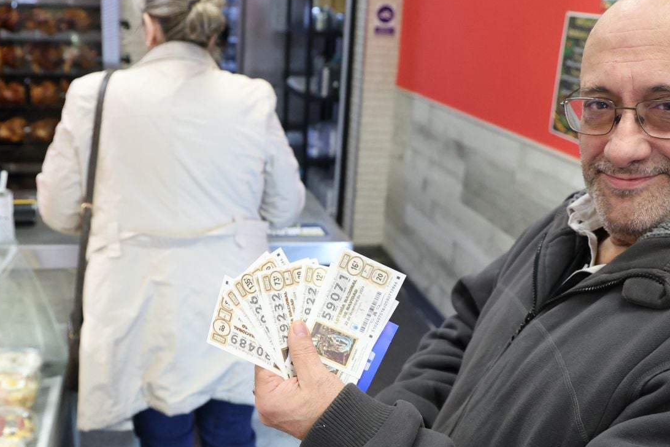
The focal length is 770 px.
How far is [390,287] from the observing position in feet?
4.32

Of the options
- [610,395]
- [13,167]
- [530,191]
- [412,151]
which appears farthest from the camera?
[412,151]

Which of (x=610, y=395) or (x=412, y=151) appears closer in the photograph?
(x=610, y=395)

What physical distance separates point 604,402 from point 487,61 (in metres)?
3.98

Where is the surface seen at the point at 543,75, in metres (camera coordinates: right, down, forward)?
(1.09, -0.77, 4.15)

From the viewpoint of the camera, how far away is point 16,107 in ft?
16.6

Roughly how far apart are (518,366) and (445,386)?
42 centimetres

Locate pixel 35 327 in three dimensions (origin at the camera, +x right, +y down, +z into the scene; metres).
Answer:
(-1.14, 0.40, 2.85)

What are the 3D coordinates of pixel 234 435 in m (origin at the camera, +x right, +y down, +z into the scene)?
(-0.37, 0.77, 2.74)

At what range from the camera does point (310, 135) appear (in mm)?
7392

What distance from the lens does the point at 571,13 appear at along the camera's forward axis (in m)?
3.89

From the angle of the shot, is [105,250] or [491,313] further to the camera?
[105,250]

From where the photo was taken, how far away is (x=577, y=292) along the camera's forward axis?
1.27 meters

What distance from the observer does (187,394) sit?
8.24 ft

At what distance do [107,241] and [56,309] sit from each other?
810 mm

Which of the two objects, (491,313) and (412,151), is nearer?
(491,313)

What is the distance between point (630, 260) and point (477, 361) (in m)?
0.38

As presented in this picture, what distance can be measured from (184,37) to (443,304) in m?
3.50

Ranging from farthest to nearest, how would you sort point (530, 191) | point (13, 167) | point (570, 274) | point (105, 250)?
1. point (13, 167)
2. point (530, 191)
3. point (105, 250)
4. point (570, 274)

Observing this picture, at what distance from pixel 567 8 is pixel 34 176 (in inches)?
139

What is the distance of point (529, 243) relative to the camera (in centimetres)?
161

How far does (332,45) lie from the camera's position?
22.8 feet

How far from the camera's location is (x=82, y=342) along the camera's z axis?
2504mm
